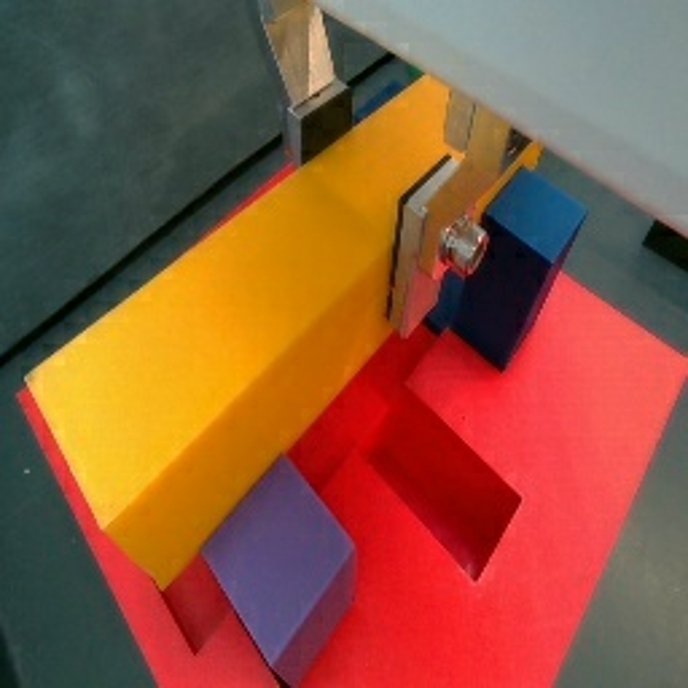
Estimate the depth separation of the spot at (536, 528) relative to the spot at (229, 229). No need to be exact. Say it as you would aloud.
Five centimetres
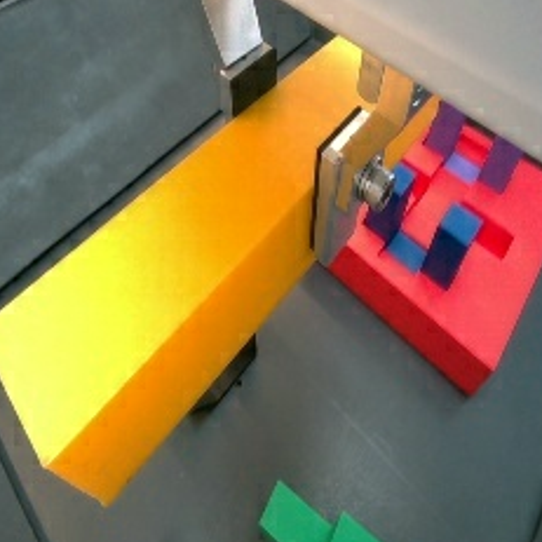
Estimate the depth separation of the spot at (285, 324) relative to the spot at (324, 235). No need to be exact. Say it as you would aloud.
Twenty-eight centimetres
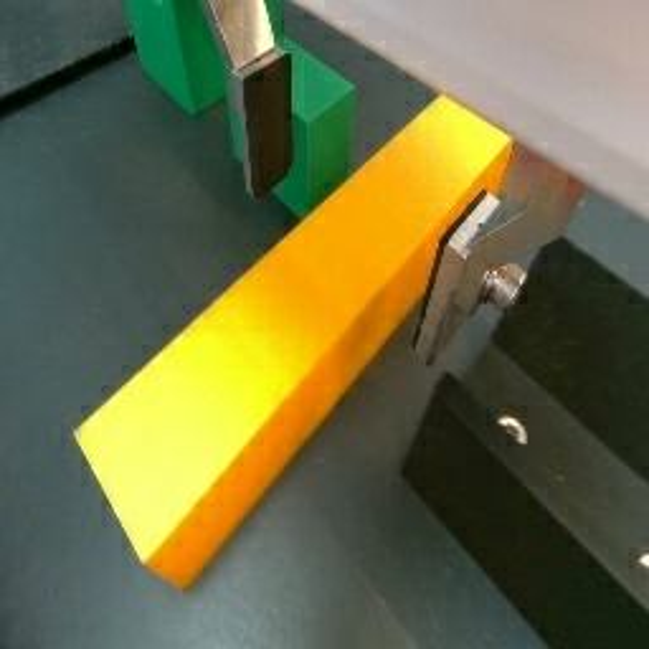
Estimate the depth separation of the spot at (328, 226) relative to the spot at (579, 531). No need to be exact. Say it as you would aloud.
Six centimetres
